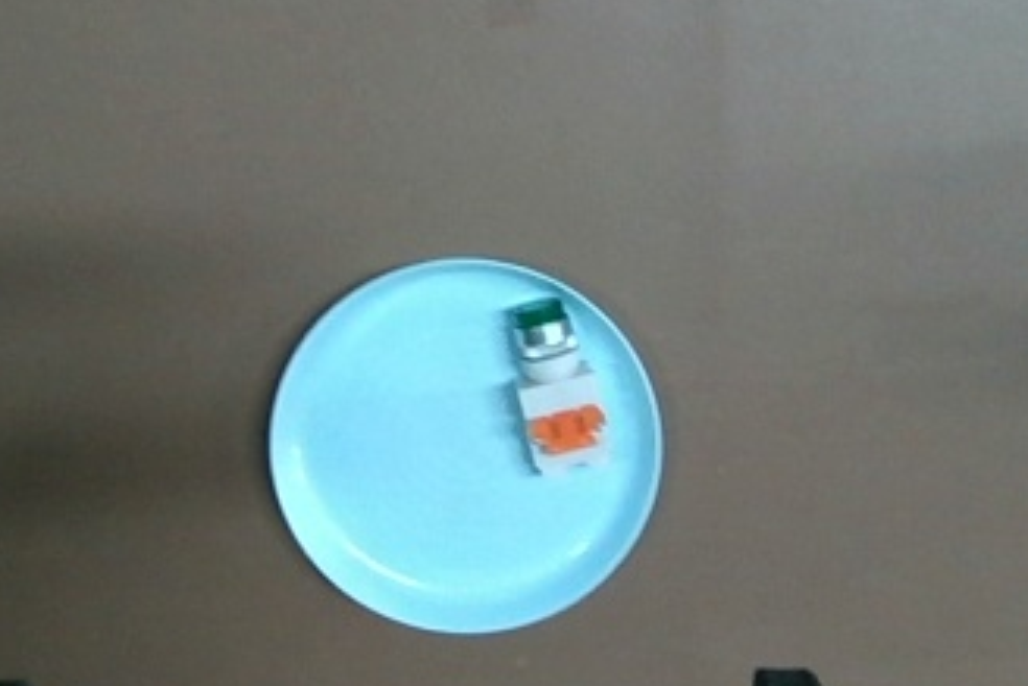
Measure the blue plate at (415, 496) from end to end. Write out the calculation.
Actual span ≈ 18.5 cm
Endpoints: (271, 446), (659, 446)
Span in the image = 659 - 271 = 388 px
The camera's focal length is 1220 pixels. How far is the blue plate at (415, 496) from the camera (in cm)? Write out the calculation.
Distance from the camera = focal length * actual span / span in the image = 1220 * 18.5 / 388 = 58.2 cm
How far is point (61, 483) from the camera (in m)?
0.59
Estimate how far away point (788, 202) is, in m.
0.57
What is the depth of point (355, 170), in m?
0.57
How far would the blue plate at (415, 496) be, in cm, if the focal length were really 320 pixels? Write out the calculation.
Distance from the camera = focal length * actual span / span in the image = 320 * 18.5 / 388 = 15.3 cm
